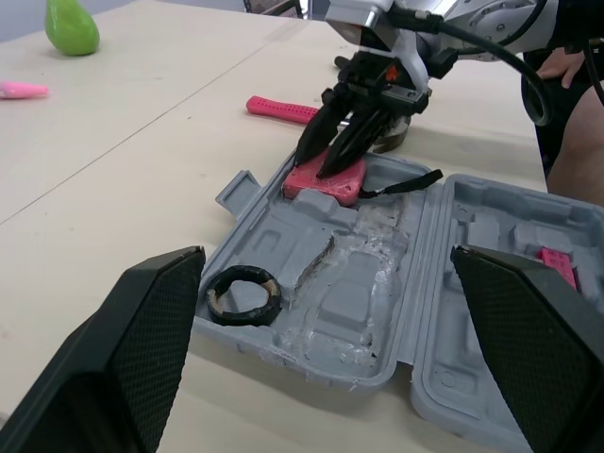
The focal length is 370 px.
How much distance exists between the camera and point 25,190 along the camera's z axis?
310 mm

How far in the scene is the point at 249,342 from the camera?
0.184 meters

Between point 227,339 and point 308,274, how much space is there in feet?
0.217

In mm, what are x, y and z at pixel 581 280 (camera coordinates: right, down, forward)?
(172, 33, 221)

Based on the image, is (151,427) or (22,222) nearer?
(151,427)

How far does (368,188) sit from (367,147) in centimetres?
3.2

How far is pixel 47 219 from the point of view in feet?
0.928

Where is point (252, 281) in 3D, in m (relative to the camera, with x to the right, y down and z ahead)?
(-0.028, 0.033, 0.224)

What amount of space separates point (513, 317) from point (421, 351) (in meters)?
0.120

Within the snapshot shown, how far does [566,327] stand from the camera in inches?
2.38

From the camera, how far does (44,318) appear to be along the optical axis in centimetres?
21.7

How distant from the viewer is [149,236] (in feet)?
0.881

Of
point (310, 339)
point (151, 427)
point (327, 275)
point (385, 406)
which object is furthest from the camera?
point (327, 275)

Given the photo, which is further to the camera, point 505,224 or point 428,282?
point 505,224

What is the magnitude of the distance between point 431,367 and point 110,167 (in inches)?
12.09

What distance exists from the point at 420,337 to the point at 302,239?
98mm

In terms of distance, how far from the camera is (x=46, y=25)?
0.512 meters

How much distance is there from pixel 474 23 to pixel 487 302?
0.287 meters

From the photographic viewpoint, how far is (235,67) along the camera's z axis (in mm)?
527

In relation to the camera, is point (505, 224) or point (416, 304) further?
point (505, 224)

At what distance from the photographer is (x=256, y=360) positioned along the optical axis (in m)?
0.197

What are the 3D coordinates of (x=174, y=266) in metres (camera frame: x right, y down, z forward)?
(-0.027, 0.009, 0.081)

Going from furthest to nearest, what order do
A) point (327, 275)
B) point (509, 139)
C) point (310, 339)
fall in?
1. point (509, 139)
2. point (327, 275)
3. point (310, 339)
